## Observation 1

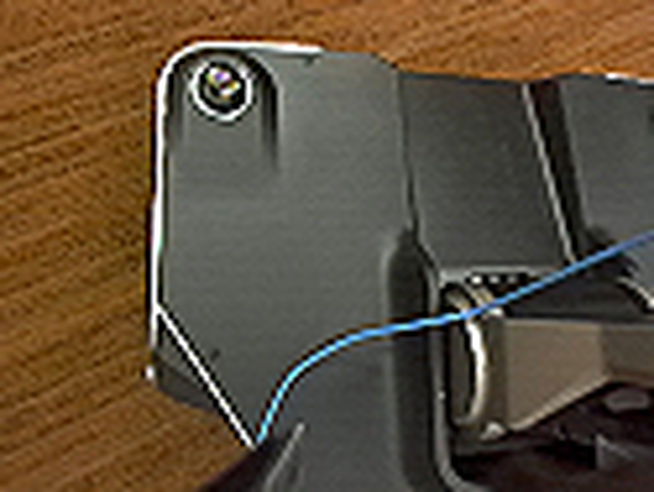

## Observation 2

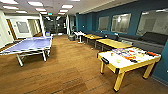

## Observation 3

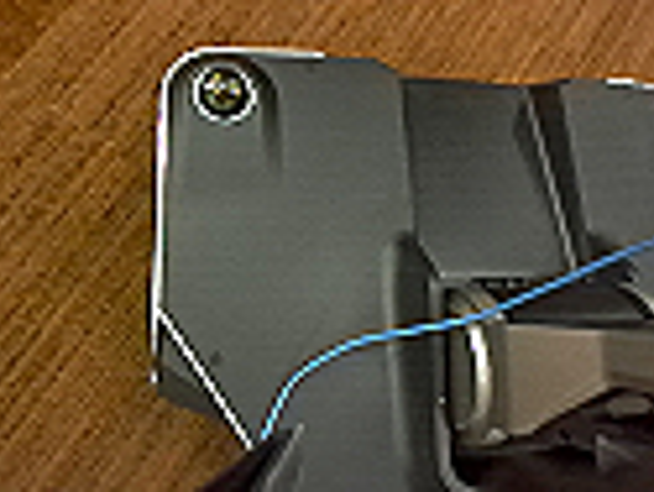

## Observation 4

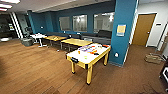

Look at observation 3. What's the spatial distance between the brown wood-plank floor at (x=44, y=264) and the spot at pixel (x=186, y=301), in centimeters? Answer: approximately 37.5 centimetres
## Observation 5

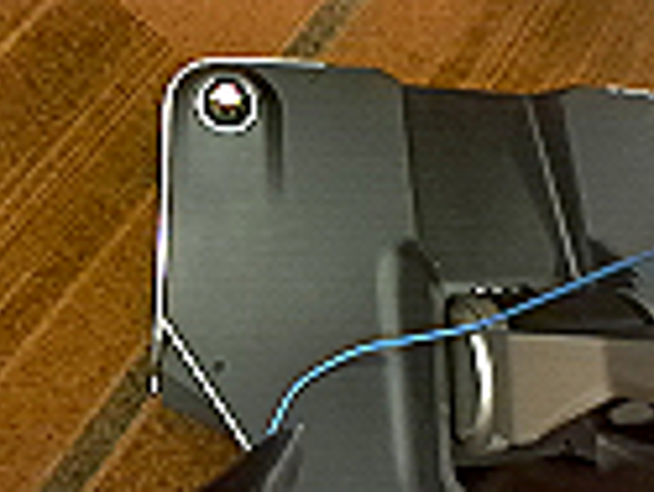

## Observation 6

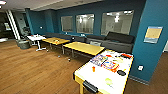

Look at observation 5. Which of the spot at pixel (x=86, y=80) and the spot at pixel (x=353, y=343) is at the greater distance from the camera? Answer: the spot at pixel (x=86, y=80)
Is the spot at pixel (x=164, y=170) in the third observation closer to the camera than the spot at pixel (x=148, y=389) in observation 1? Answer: yes
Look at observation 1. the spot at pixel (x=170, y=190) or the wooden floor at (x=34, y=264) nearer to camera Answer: the spot at pixel (x=170, y=190)
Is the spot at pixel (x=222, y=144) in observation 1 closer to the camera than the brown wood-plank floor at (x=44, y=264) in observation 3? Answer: yes
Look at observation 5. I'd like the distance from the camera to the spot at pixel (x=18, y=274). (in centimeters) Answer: approximately 66.9 centimetres
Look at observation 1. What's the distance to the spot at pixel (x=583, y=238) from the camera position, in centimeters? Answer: approximately 48.6 centimetres
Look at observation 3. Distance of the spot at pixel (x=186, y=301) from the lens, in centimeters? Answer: approximately 40.0 centimetres
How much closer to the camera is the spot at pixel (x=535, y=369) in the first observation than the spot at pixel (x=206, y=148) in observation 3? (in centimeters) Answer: 10.5 centimetres
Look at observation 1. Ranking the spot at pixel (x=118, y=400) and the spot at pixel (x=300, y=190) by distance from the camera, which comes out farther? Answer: the spot at pixel (x=118, y=400)
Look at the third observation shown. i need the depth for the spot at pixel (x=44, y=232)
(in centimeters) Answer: approximately 67.2 centimetres
